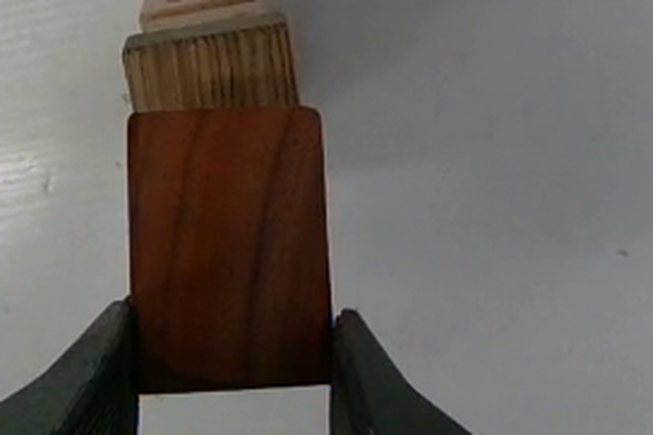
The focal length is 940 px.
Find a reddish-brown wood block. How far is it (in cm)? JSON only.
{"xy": [226, 186], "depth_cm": 15.2}
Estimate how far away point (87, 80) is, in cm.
29.9
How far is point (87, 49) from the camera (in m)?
0.295
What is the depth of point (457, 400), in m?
0.356
